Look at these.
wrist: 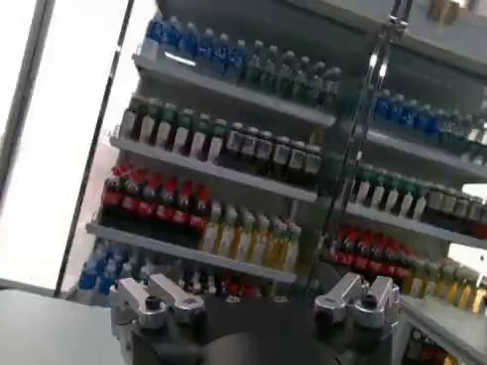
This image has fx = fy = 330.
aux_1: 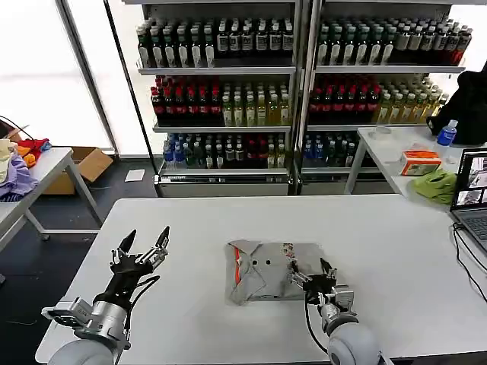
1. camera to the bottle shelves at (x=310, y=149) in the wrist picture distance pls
around 147 centimeters
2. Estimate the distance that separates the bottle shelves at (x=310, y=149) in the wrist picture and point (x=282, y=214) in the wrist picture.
around 44 centimeters
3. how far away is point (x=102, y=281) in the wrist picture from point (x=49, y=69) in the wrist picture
around 127 centimeters
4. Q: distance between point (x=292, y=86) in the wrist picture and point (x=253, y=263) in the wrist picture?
around 79 centimeters
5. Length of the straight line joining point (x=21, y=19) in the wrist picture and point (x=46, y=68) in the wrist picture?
around 29 centimeters
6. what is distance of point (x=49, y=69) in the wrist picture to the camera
around 179 centimeters
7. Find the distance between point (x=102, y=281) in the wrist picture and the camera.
around 127 centimeters
